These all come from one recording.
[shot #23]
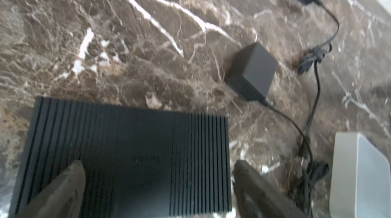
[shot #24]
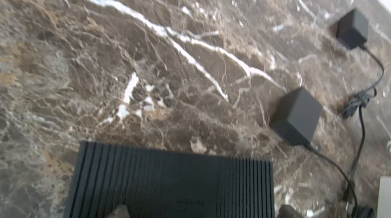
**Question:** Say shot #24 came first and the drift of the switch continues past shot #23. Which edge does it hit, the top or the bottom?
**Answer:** The top.

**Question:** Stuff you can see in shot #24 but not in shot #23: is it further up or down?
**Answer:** Up.

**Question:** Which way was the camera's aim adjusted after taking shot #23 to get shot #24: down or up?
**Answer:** Up.

